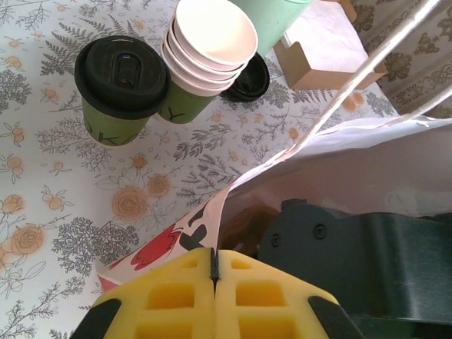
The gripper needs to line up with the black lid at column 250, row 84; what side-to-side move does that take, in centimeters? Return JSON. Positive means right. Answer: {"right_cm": 6.4}
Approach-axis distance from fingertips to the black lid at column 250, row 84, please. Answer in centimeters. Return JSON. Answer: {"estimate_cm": 40.7}
